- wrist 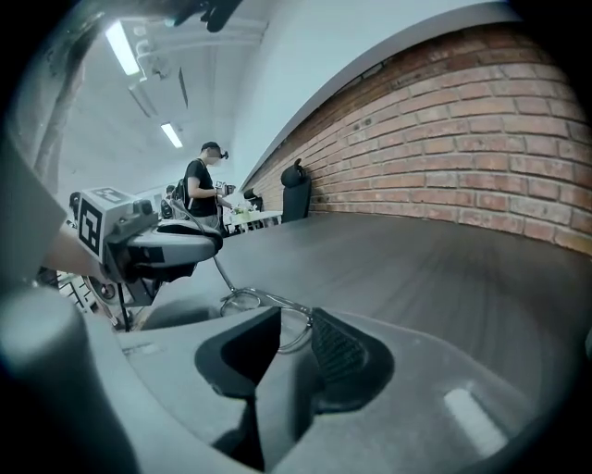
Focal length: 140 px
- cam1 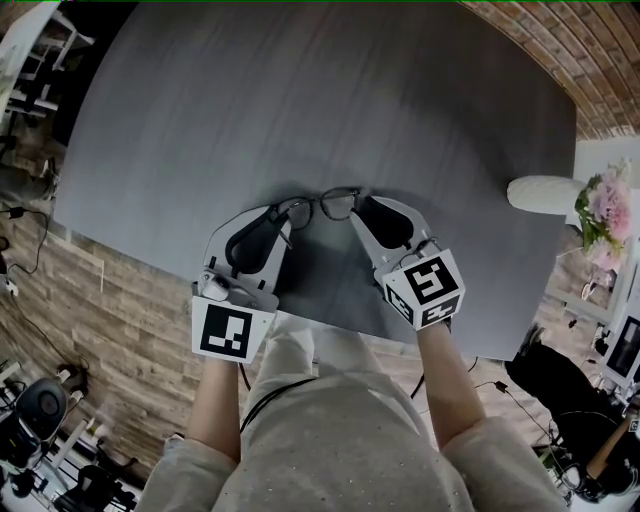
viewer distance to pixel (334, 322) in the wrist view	79 millimetres.
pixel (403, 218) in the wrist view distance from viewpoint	492 millimetres.
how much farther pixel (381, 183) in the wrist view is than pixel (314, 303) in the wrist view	394 millimetres.
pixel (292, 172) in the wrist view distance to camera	990 millimetres.
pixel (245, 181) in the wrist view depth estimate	2819 millimetres.
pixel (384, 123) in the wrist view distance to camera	445 millimetres.
